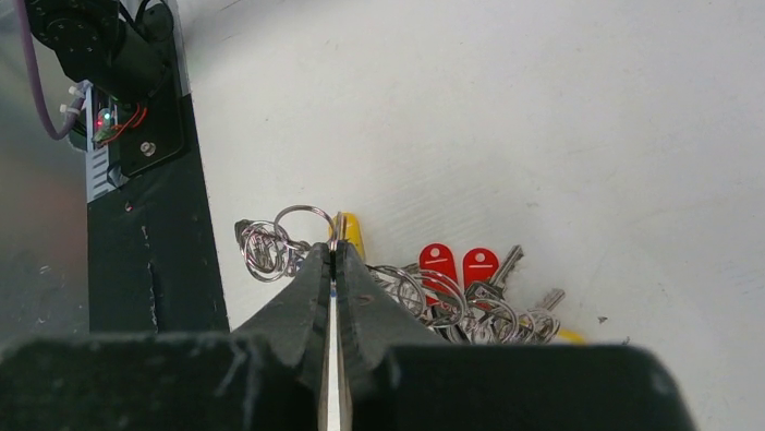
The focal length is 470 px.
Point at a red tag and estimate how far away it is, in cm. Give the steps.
Location: (481, 260)
Opposite edges: (463, 270), (497, 259)
Span in pixels = sqrt((497 - 463)^2 + (270 - 259)^2) = 36 px
Real span: about 2.3 cm
Distance = focal length * real span / span in pixels = 470 * 2.3 / 36 = 30.0 cm
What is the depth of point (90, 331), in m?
0.39
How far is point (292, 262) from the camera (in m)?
0.34
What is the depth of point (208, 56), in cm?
45.7
